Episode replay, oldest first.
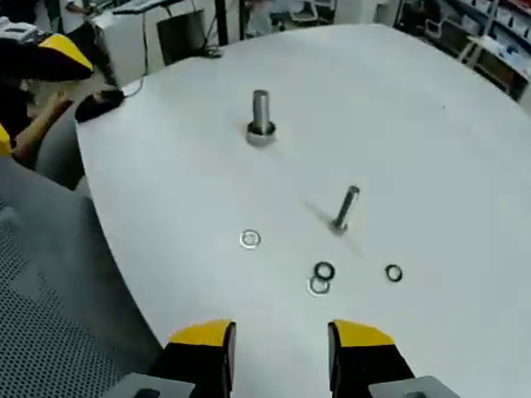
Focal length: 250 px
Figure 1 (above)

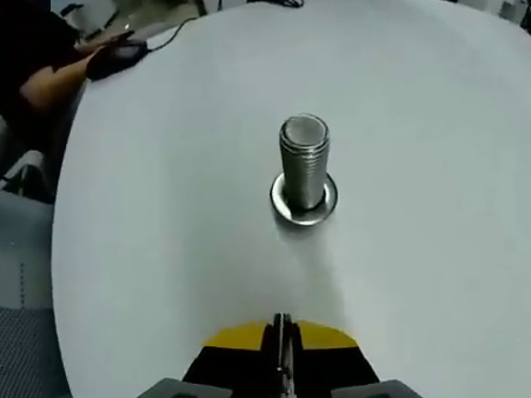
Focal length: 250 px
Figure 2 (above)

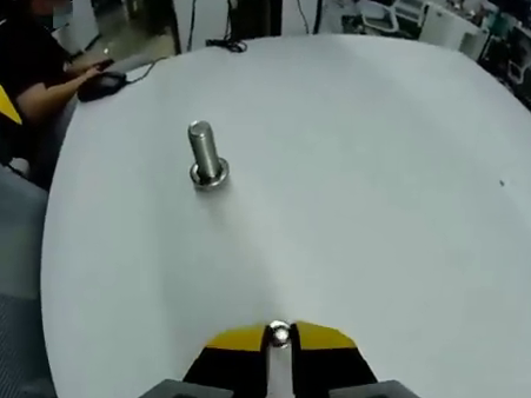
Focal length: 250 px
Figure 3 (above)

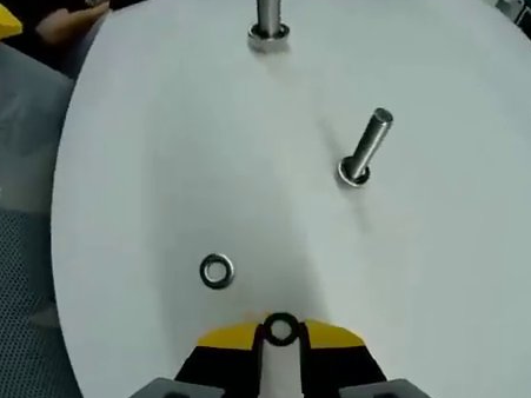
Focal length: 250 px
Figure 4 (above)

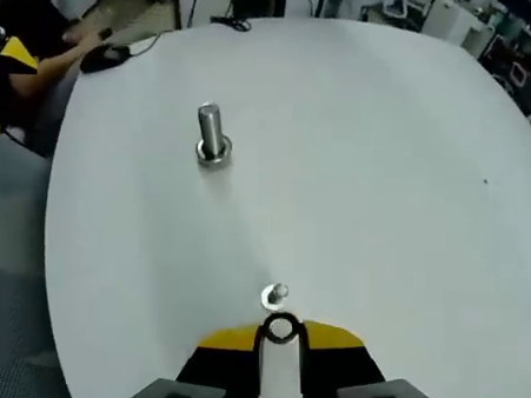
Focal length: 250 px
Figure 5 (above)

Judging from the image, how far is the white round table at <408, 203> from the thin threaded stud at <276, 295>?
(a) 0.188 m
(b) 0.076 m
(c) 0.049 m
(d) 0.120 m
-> a
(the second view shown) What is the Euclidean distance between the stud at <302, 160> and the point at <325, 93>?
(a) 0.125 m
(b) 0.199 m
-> a
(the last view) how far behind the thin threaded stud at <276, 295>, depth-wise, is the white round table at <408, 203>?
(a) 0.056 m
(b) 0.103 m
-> b
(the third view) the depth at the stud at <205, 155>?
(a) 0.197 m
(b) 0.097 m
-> a
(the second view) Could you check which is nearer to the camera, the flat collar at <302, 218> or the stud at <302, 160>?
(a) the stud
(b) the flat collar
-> a
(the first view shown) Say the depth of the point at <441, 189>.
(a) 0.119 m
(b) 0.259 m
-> b
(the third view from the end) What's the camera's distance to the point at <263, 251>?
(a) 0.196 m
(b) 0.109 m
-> a
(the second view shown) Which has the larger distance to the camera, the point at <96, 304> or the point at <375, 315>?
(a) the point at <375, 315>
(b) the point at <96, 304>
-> b
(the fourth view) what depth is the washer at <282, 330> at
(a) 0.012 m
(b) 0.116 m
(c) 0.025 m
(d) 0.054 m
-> b
